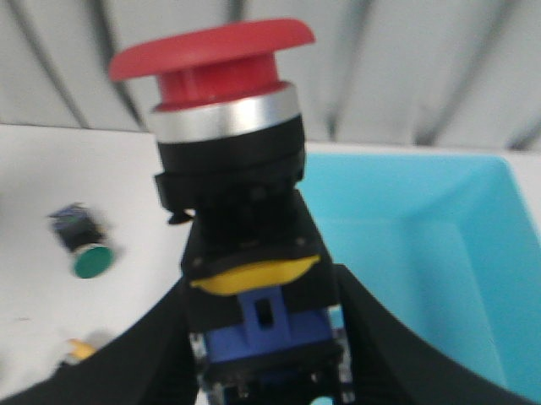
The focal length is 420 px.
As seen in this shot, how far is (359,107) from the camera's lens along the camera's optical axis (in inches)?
18.55

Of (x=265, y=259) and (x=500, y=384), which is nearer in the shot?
(x=265, y=259)

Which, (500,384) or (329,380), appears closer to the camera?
(329,380)

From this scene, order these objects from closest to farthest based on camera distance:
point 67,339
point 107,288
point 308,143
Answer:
point 67,339 → point 107,288 → point 308,143

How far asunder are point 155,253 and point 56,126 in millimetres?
252

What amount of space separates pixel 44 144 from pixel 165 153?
1.749 feet

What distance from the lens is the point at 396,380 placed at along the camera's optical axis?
2.48 inches

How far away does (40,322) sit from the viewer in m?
0.39

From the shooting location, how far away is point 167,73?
0.239 ft

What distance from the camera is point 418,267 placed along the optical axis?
0.42 metres

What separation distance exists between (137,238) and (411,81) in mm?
332

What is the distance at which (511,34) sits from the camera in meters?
0.39

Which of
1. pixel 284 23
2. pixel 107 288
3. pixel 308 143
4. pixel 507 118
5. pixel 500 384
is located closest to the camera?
pixel 284 23

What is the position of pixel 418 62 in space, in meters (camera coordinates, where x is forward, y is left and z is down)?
(0.409, -0.147, -0.128)

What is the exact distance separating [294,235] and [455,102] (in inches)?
18.07

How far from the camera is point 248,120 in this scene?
2.83 inches

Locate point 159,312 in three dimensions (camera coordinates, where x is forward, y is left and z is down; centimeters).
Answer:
(8.4, 2.2, 2.4)

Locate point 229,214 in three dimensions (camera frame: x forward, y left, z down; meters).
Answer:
(0.077, 0.007, 0.004)

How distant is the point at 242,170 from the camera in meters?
0.07

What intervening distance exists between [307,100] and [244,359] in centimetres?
42.1

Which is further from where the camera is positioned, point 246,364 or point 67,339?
point 67,339

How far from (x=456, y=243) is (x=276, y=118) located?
412mm

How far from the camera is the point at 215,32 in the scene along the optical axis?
6.7 centimetres
